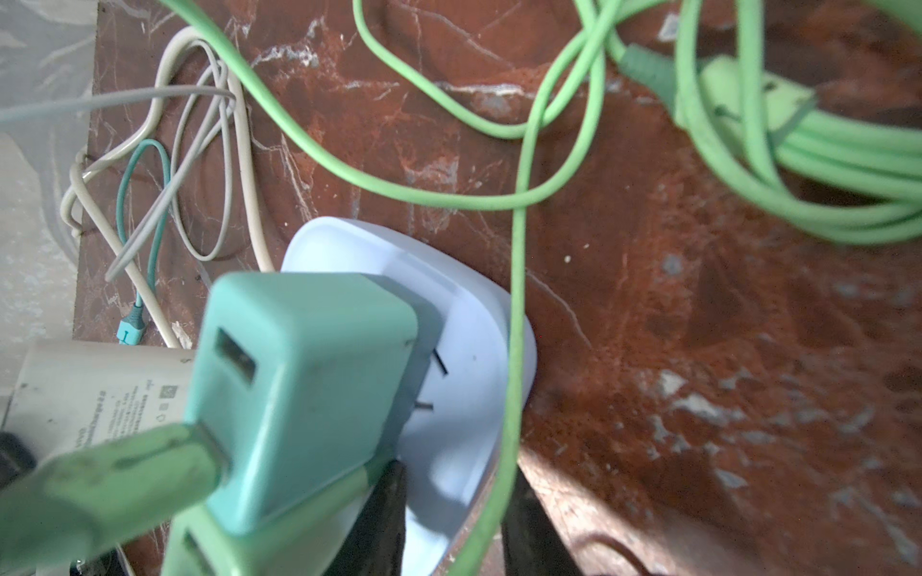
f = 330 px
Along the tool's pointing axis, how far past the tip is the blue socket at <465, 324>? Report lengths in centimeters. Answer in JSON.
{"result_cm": 1.0}

